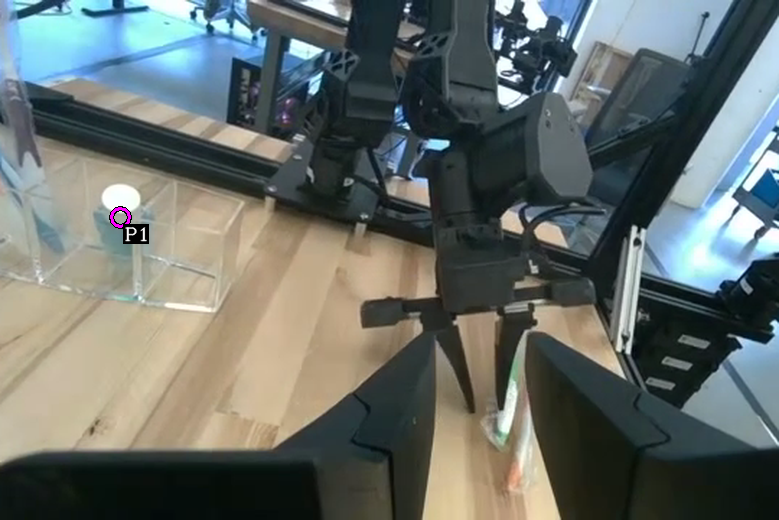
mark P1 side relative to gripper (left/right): left
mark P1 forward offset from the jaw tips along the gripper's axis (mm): 217
